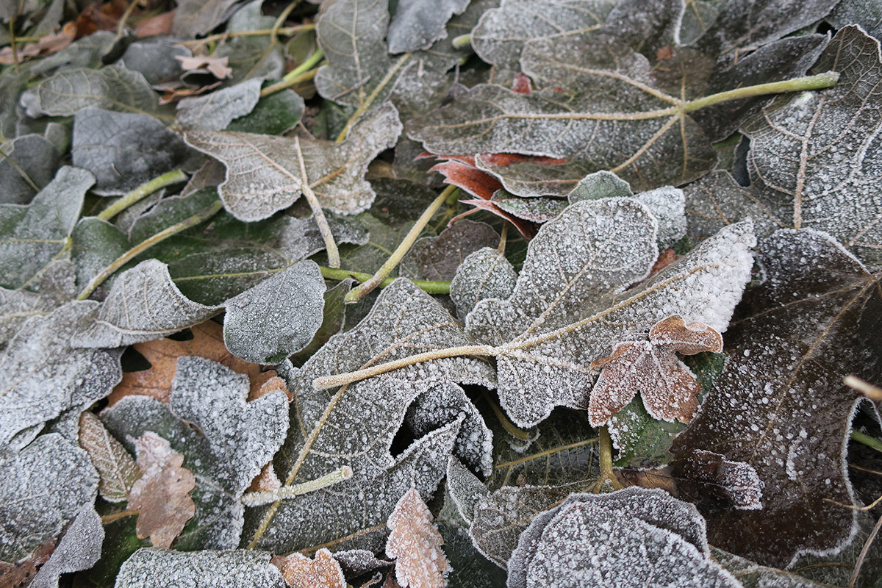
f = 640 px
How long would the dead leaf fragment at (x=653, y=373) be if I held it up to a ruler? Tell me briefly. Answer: Around 54 mm, longest side.
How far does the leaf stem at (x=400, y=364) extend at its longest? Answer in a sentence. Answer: I'd say 69 mm.
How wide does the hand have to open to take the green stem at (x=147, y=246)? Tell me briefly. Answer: 5 mm
